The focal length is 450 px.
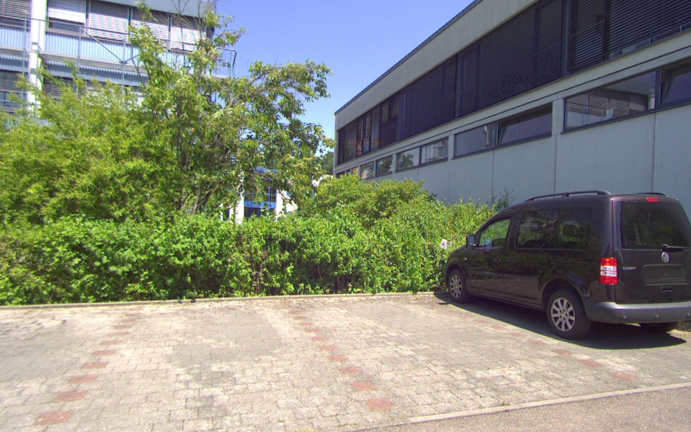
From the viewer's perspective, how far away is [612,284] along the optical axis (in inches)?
207

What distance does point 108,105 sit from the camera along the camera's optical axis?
8.42 m

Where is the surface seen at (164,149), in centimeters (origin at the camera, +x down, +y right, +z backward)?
(-135, -381, -946)

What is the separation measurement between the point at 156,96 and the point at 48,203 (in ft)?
9.32

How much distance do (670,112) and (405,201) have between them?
23.0 feet

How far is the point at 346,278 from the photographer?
9313 millimetres

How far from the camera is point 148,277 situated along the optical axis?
777 cm

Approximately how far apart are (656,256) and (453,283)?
11.8ft

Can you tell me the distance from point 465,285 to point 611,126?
5920mm

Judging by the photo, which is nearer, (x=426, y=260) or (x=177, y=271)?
(x=177, y=271)

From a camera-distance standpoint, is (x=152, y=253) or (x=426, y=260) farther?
(x=426, y=260)

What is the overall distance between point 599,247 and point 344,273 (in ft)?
16.5

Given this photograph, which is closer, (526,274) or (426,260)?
(526,274)

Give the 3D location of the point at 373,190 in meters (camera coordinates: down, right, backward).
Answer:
(-0.97, 1.12, -17.82)

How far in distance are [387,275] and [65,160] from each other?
6.30 meters

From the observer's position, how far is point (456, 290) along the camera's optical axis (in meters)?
8.23

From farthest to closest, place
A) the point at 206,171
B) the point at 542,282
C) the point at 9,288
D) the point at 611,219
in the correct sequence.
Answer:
the point at 206,171 → the point at 9,288 → the point at 542,282 → the point at 611,219

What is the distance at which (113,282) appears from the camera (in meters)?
7.64

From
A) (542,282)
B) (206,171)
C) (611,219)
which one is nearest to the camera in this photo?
(611,219)

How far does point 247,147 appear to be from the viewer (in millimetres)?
10554

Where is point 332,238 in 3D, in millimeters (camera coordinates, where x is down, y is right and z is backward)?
(427, -242, -8630)

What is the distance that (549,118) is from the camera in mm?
12588

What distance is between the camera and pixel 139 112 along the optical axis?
8.97 m
